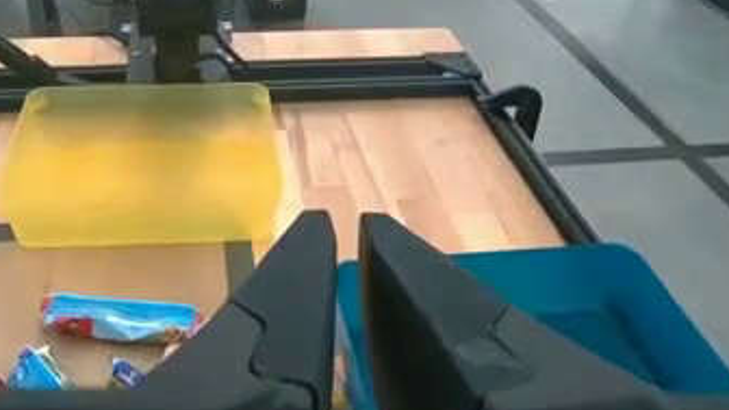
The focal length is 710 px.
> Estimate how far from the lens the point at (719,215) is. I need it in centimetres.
222.9 cm
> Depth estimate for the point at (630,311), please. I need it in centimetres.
61.3 cm
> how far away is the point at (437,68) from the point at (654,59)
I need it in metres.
2.364 m
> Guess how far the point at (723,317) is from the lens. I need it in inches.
75.2 in
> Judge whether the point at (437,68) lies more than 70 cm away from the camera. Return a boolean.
true
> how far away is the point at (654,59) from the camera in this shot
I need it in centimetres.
297.8 cm
